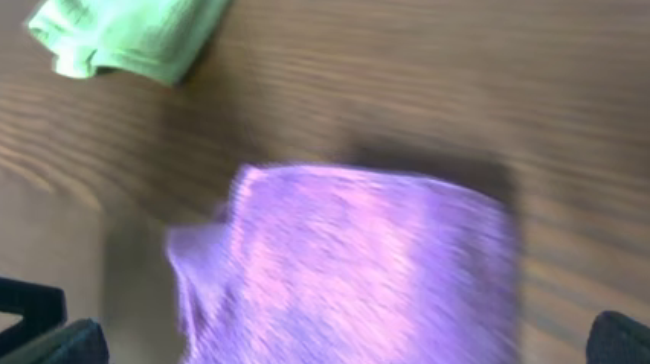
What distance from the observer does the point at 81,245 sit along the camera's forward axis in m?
0.359

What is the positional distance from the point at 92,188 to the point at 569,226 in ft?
1.048

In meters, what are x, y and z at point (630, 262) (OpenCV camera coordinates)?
(0.129, 0.034, 0.205)

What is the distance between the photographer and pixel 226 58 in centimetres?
34.2

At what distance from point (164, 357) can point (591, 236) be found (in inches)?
9.66

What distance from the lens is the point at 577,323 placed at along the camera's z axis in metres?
0.209

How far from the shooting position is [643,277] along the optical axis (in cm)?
20.2

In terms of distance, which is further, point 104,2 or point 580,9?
point 104,2

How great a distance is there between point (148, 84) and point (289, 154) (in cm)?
14.4

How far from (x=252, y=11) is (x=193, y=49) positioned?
0.050 metres

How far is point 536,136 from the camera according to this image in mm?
235

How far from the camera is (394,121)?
0.272 meters

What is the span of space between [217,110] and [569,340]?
0.805ft

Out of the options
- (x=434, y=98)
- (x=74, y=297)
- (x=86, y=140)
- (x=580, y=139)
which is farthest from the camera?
(x=86, y=140)

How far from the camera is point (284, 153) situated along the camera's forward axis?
30.0 cm

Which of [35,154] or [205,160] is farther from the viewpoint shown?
[35,154]

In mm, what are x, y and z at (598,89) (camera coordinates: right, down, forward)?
(129, -44, 228)

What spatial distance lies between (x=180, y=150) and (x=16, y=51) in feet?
0.827

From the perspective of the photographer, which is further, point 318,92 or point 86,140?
point 86,140

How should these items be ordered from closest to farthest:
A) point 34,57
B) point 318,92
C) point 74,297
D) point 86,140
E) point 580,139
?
point 580,139 → point 318,92 → point 74,297 → point 86,140 → point 34,57

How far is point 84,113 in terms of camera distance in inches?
15.59

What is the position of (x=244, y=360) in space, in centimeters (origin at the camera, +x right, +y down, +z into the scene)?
(-3.5, 7.9, 22.0)

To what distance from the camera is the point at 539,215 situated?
0.226m
